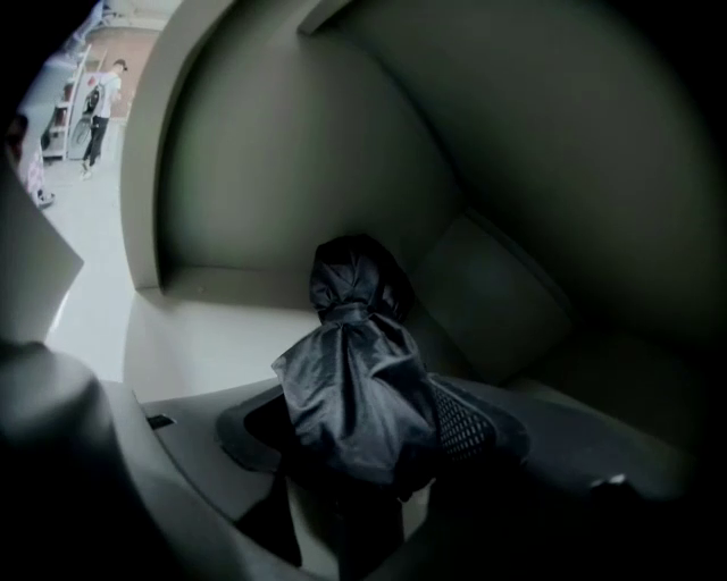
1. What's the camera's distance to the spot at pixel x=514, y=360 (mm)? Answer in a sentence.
The estimated depth of the spot at pixel x=514, y=360 from the camera is 225mm.
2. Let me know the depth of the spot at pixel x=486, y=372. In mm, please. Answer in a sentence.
From the viewpoint of this photo, the spot at pixel x=486, y=372 is 247mm away.
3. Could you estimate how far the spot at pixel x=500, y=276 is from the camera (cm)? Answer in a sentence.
The z-distance from the camera to the spot at pixel x=500, y=276 is 24.0cm.
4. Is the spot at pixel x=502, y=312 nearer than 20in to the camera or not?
Yes.
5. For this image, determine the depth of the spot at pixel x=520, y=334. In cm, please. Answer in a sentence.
The range from the camera to the spot at pixel x=520, y=334 is 22.2cm.
